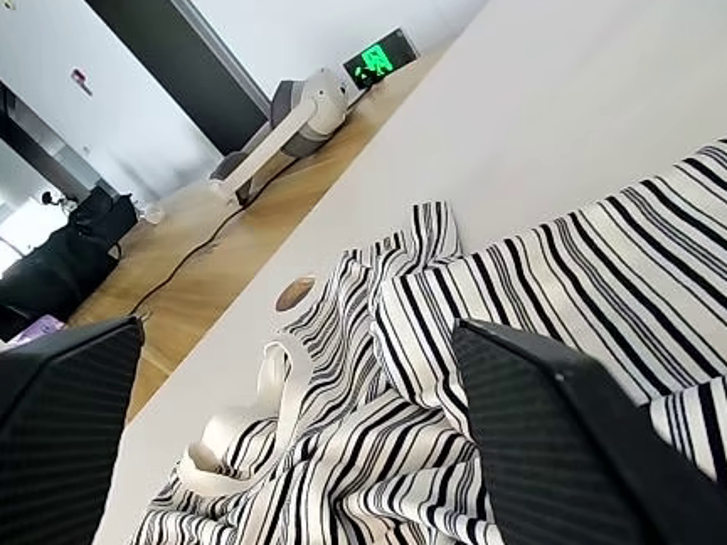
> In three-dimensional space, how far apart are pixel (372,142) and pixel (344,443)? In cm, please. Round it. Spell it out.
Forty-seven centimetres
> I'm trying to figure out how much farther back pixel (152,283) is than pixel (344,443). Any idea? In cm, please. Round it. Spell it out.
Sixty-five centimetres
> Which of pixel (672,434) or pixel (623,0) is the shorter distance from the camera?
Pixel (672,434)
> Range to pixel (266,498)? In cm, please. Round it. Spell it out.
Twenty-seven centimetres
